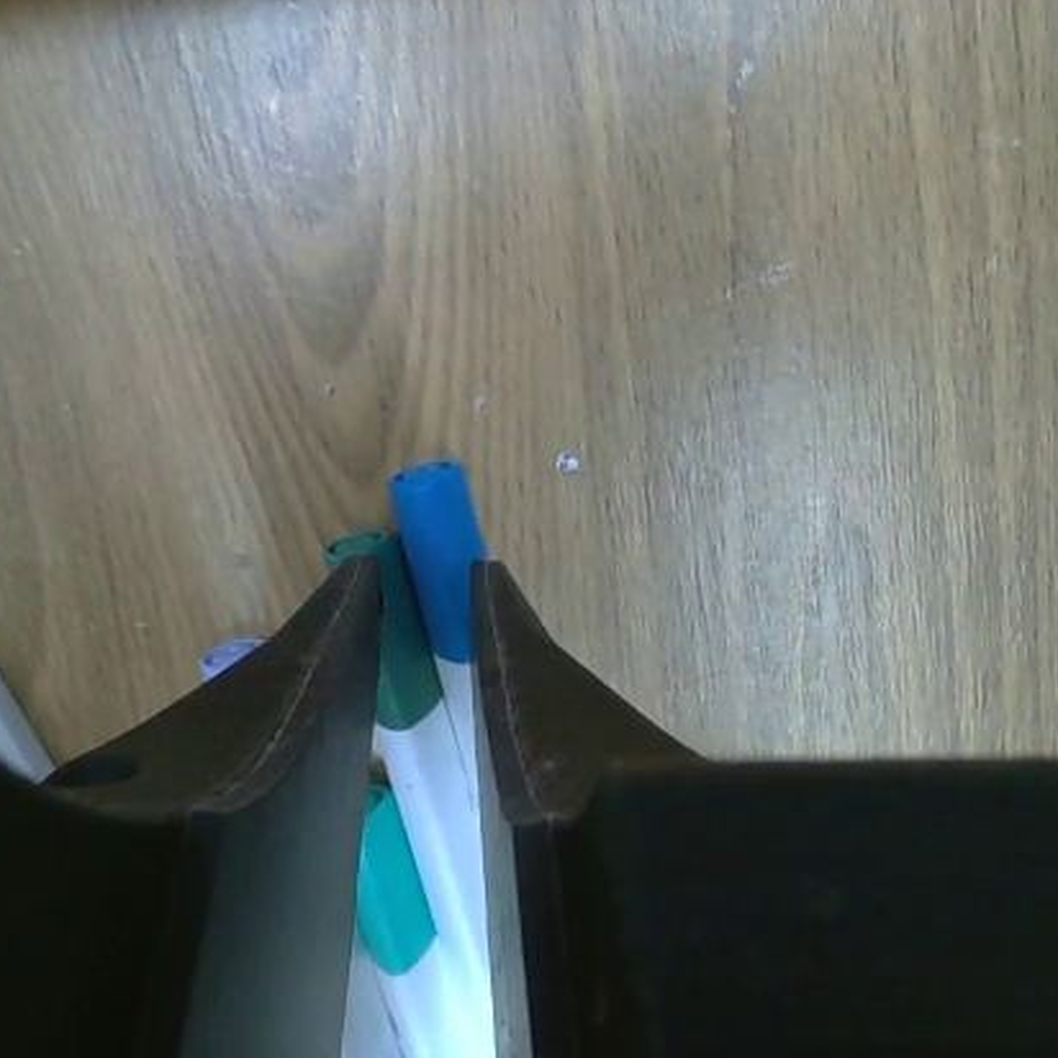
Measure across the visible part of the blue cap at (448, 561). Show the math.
Actual size ~ 1.2 cm
Edge pixels: (412, 572), (484, 552)
Size in pixels = sqrt((484 - 412)**2 + (572 - 552)**2) = 75 px
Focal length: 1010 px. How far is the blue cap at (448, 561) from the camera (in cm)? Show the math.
Depth = focal length * actual size / size in pixels = 1010 * 1.2 / 75 = 16.2 cm
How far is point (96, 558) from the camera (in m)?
0.167
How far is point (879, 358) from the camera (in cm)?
15.9
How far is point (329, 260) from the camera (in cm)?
15.6
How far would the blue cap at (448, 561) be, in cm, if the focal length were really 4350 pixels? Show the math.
Depth = focal length * actual size / size in pixels = 4350 * 1.2 / 75 = 69.6 cm
